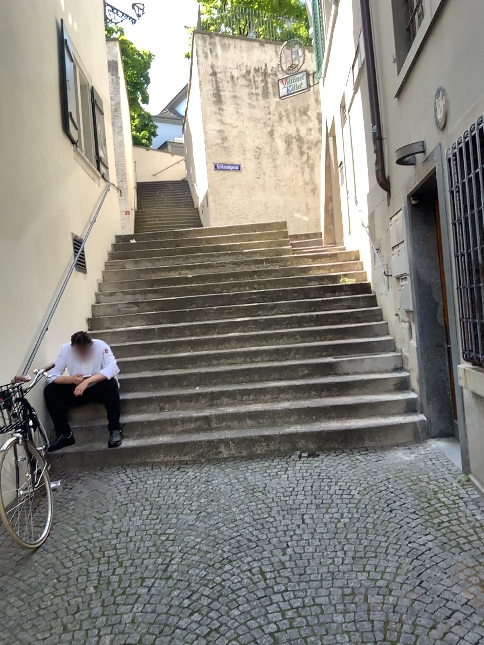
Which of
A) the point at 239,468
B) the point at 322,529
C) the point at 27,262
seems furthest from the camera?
the point at 27,262

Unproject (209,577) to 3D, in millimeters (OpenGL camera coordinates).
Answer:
(-178, -1351, -2834)

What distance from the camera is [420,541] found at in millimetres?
2959

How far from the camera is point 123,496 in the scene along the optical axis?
13.0 feet

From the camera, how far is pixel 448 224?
3279mm

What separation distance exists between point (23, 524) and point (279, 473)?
1.86m

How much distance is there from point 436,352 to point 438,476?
4.11 feet

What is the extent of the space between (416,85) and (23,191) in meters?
3.39

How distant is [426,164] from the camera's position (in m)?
3.89

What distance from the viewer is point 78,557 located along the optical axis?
3141mm

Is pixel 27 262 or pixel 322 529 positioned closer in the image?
pixel 322 529

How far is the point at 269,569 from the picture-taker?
9.37 feet

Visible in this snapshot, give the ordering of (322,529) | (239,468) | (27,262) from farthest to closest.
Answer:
(27,262), (239,468), (322,529)

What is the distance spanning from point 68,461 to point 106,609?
2.27 m

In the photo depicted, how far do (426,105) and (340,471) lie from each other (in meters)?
2.74

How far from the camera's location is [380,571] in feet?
8.94

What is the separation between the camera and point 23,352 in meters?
4.67

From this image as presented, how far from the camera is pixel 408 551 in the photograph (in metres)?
2.88

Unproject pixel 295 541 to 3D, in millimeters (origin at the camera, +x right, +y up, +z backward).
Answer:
(301, -1282, -3119)

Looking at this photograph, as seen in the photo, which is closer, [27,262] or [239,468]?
[239,468]

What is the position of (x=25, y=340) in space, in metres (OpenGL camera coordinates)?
(-1.91, -0.17, -4.72)

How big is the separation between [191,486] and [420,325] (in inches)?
96.4
